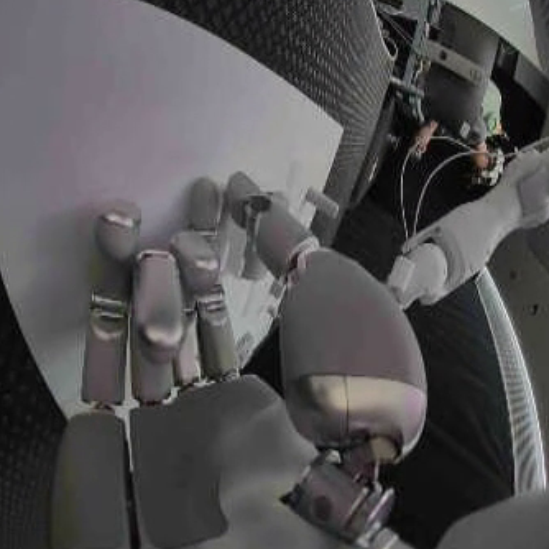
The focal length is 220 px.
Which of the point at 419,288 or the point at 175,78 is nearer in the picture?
the point at 175,78

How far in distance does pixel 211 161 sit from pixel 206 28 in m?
0.060

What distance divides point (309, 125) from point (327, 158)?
0.108 m

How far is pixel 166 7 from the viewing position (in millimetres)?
55

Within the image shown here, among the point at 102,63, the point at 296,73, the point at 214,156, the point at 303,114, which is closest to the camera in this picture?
the point at 102,63

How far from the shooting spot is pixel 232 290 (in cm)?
22.7

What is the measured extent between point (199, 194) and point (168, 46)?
6.6 centimetres

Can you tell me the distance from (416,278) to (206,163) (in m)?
0.411

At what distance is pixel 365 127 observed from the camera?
1.515 feet

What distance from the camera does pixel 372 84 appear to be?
36.7cm

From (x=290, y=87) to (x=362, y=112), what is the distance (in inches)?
12.73

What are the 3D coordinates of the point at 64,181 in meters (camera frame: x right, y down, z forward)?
(-0.077, -0.026, 0.055)

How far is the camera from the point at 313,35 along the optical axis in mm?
144

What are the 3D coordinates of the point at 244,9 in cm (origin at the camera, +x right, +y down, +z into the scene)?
(-1.2, -11.5, 8.4)

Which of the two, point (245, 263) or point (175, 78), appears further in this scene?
point (245, 263)

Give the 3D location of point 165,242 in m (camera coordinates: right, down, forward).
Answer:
(-0.063, -0.014, 0.117)

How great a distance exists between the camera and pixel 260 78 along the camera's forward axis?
0.389 ft

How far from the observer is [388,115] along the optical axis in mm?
1105

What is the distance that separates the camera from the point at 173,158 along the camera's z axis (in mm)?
95

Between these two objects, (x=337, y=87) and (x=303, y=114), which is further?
(x=337, y=87)

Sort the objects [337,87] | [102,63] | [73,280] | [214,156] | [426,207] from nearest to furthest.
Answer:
[102,63] < [73,280] < [214,156] < [337,87] < [426,207]

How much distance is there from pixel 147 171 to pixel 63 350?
0.301 feet

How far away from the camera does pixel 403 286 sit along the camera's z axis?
376mm
